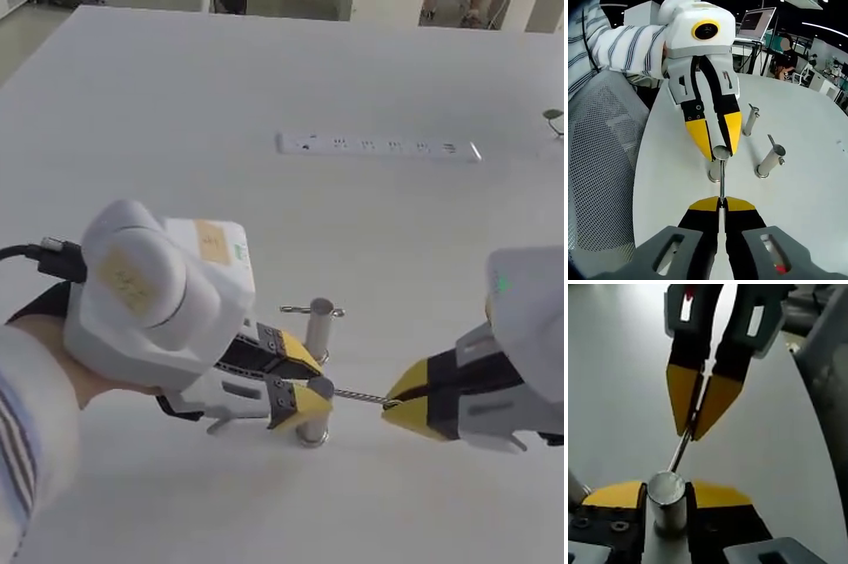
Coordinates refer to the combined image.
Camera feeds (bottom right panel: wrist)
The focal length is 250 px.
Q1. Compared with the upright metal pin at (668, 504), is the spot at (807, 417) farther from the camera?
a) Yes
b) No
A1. a

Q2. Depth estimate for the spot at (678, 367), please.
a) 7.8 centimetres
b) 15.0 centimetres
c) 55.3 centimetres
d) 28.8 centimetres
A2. b

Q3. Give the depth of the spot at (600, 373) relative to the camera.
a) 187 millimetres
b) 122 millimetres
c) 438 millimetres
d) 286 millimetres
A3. d

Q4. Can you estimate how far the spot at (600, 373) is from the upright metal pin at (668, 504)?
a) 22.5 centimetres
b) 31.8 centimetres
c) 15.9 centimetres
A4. a

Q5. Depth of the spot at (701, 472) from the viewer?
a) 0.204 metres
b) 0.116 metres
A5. a

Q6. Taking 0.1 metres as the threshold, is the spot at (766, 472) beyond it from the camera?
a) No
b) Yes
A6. b

